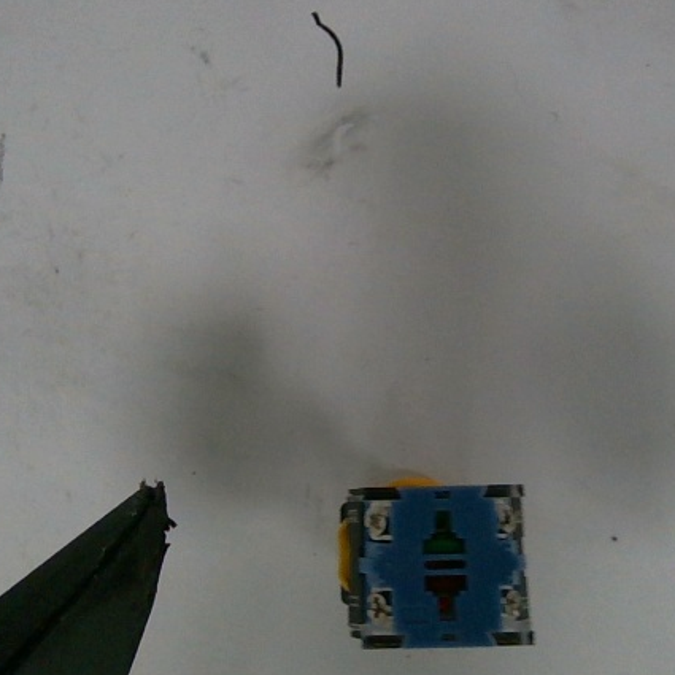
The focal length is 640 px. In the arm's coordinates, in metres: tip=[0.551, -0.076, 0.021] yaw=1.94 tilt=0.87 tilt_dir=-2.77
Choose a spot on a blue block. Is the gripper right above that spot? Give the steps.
Blue block: at (439, 564)
Where the gripper would land: (405, 506)
Offset right in the image ≈ 0.006 m
Offset up in the image ≈ -0.010 m
Image right, in the arm's axes = (cos(yaw), sin(yaw)) = (cos(1.94), sin(1.94)) = (-0.361, 0.933)
Image up, in the arm's axes = (-sin(yaw), cos(yaw)) = (-0.933, -0.361)
Move = offset right × image right + offset up × image up = 0.006 × (-0.361, 0.933) + (-0.010) × (-0.933, -0.361) = (0.007, 0.009) m
New position = tip + move = (0.551, -0.076) + (0.007, 0.009) = (0.558, -0.067) m
Length of the move = √(0.007² + 0.009²) = 0.011 m
Lined up (within 0.02 m)? 0.011 < 0.02, so yes
